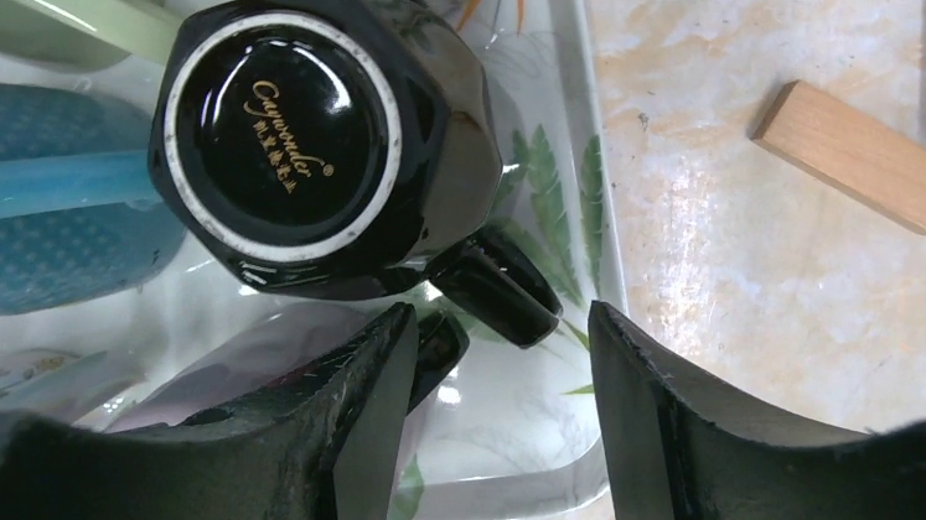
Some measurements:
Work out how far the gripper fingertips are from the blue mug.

14.1 cm

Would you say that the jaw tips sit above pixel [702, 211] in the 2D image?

no

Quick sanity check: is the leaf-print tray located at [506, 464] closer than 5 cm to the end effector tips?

no

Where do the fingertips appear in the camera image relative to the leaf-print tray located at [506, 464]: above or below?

above

